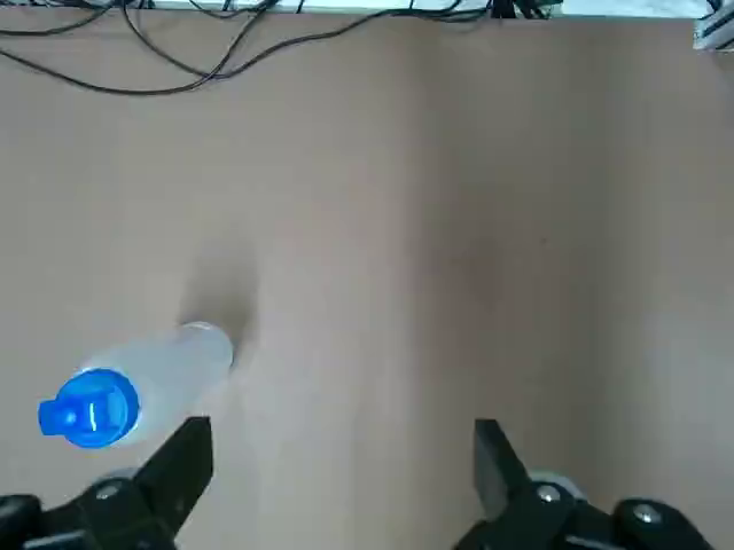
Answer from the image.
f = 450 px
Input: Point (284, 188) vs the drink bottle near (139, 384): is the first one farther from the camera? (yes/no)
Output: Yes.
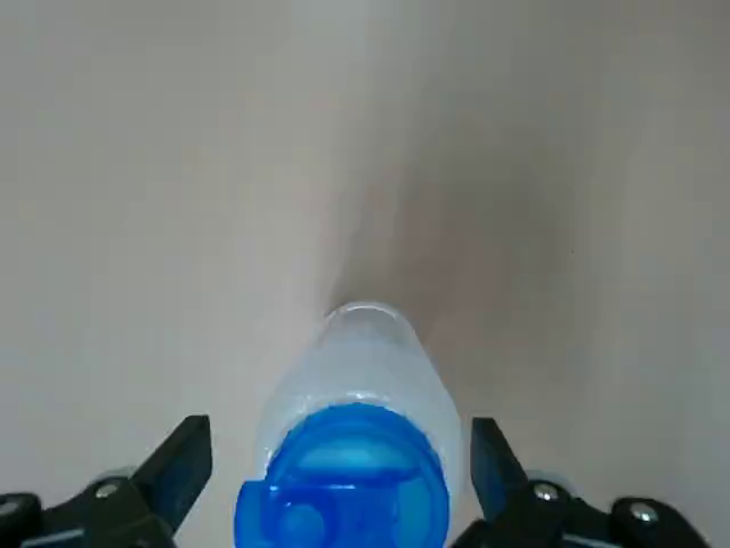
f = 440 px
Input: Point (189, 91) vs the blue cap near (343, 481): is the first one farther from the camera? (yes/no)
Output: Yes.
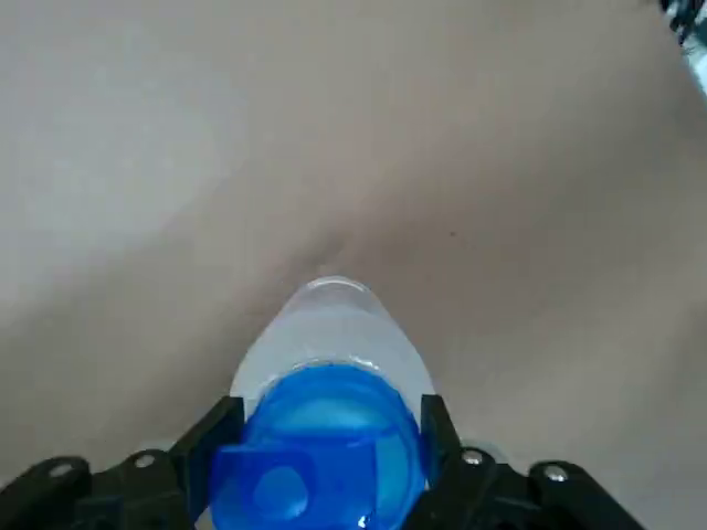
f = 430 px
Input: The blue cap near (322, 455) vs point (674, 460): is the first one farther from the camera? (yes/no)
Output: No.
